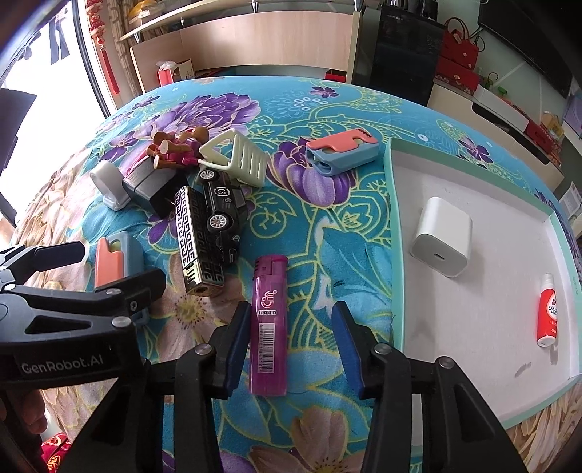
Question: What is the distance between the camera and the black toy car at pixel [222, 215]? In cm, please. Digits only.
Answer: 12.4

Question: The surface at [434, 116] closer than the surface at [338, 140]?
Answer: Nope

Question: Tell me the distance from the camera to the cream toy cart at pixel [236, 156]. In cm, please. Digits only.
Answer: 13.3

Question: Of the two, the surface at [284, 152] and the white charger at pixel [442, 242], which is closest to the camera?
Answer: white charger at pixel [442, 242]

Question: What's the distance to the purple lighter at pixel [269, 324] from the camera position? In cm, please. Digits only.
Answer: 11.0

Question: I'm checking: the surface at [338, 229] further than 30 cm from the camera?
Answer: Nope

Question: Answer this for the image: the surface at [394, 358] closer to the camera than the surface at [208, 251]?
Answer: Yep

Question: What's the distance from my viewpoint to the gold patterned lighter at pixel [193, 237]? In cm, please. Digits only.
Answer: 12.4

